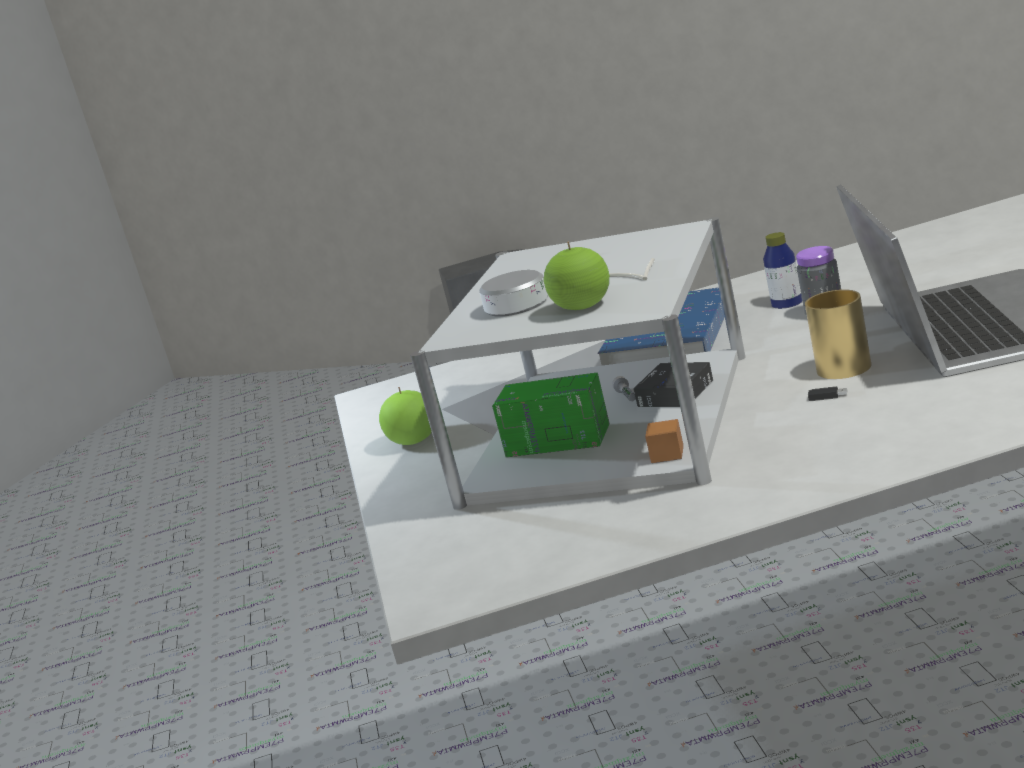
<question>nearer the camera? the box @ column 551, row 415 or the spot at column 43, row 690
Reply in plain English.</question>
<answer>Of the box @ column 551, row 415 and the spot at column 43, row 690, the shallower in depth is the box @ column 551, row 415.</answer>
<question>Tell me how far into the scene the jar @ column 817, row 272 sits, measured from the camera. Reply in plain English.</question>
<answer>From the lens, the jar @ column 817, row 272 is about 2.07 m away.</answer>
<question>For my depth test, please say which of the mug @ column 838, row 334 and the spot at column 972, row 269 is the farther object. Reply in plain English.</question>
<answer>Between the mug @ column 838, row 334 and the spot at column 972, row 269, the greater distance from the camera belongs to the spot at column 972, row 269.</answer>
